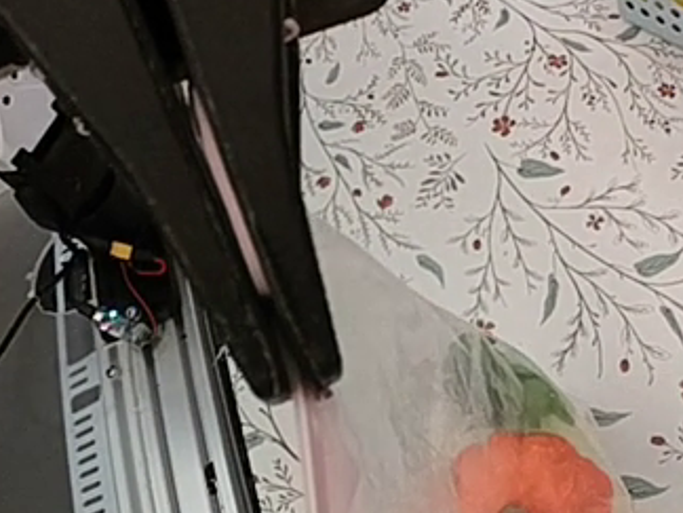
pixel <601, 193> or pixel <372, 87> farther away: pixel <372, 87>
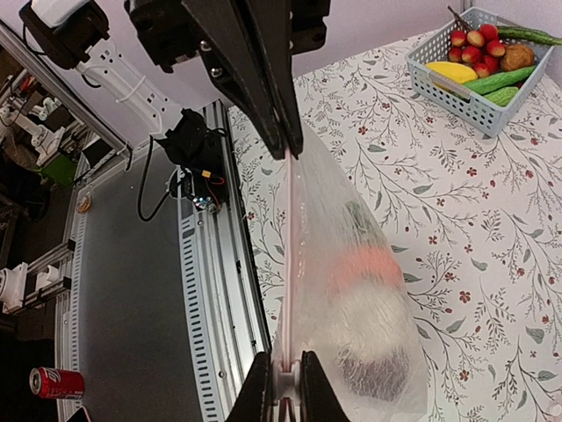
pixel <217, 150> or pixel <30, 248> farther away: pixel <30, 248>
